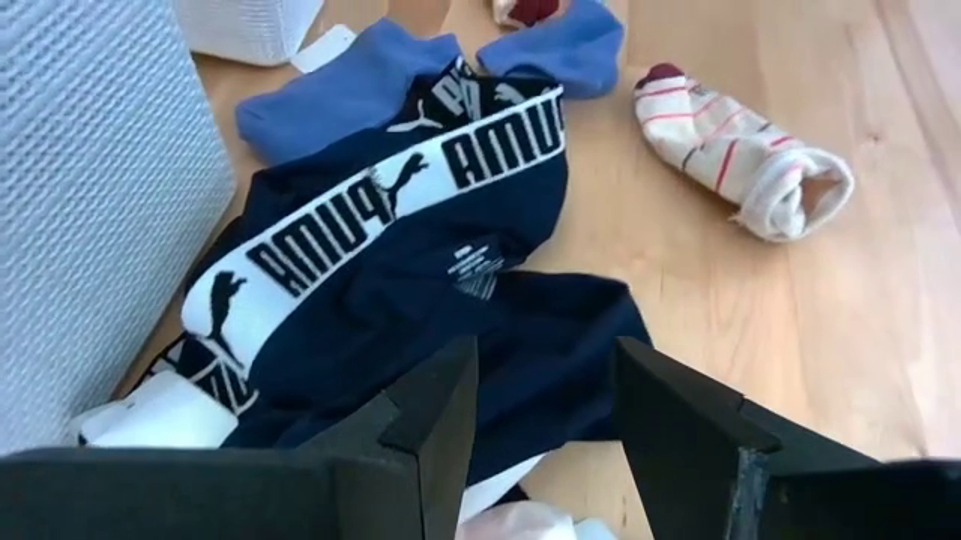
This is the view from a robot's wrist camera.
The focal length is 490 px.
[INFO] farther target (the navy garment seen at (352, 272), the cream red-striped sock seen at (775, 174)): the cream red-striped sock
[INFO] the cream red-striped sock seen at (775, 174) length: 0.127 metres
[INFO] d(the navy garment seen at (352, 272), the cream red-striped sock seen at (775, 174)): 0.205 metres
